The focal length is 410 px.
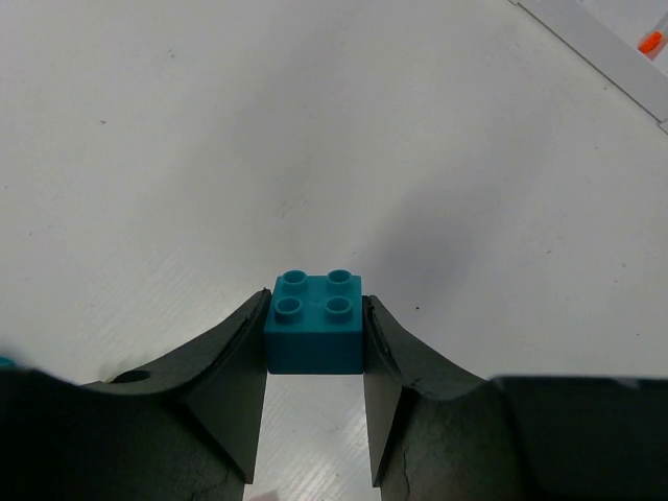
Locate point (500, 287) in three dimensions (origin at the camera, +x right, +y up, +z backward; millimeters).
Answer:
(141, -29, -342)

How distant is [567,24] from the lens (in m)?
0.351

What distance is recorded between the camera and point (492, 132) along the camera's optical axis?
356 mm

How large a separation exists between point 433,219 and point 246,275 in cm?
16.2

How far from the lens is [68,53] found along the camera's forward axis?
0.343m

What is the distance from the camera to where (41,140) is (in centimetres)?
33.4

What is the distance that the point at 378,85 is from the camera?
13.98 inches

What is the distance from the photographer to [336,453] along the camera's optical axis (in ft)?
1.051

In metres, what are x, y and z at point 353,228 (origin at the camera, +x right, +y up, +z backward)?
(0.017, 0.021, -0.340)

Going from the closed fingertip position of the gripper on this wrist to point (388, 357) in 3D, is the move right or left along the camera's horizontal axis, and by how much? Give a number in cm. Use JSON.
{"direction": "right", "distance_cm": 1.8}

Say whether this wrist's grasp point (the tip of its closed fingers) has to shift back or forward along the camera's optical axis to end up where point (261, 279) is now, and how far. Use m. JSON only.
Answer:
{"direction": "forward", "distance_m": 0.182}

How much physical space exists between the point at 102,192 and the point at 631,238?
0.452 metres

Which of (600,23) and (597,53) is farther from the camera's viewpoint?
(597,53)

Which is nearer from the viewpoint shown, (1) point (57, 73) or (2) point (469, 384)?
(2) point (469, 384)

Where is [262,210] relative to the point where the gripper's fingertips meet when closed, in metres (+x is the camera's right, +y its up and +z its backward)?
(-0.052, 0.053, -0.188)

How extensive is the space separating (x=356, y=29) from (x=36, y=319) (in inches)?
14.18

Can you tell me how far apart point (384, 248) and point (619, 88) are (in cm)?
26.4

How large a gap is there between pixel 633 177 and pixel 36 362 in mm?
523

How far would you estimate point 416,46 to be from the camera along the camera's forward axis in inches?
14.21

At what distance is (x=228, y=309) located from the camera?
1.075ft

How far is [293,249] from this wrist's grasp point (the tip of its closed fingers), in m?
0.189

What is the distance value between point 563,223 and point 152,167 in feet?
1.153

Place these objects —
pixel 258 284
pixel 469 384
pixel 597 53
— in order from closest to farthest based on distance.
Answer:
pixel 469 384 → pixel 258 284 → pixel 597 53

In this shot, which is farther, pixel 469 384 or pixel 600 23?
pixel 600 23

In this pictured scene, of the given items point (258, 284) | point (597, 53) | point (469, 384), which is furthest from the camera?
point (597, 53)

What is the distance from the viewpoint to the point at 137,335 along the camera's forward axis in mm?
322

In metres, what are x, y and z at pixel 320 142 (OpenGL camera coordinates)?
(-0.010, 0.094, -0.347)
